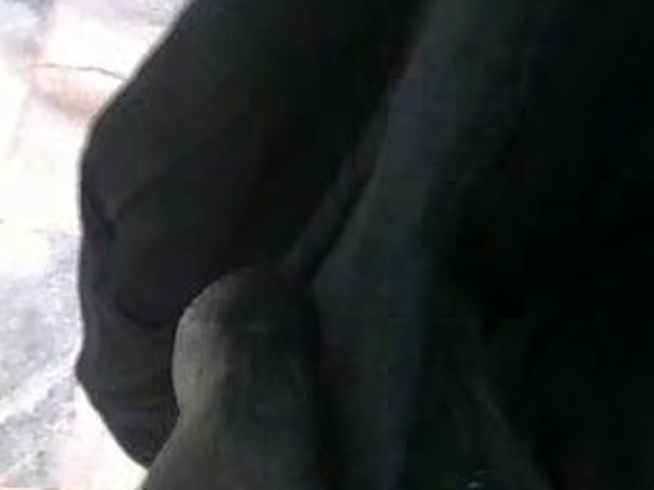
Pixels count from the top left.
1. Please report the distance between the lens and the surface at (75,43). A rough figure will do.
90 centimeters
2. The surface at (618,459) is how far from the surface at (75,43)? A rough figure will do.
90 centimeters
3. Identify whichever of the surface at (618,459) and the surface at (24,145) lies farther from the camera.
The surface at (24,145)
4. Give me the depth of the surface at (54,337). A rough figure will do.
74 centimeters
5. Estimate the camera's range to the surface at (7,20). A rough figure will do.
90 centimeters
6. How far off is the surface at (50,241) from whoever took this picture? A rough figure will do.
79 centimeters
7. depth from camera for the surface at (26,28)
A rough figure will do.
90 centimeters
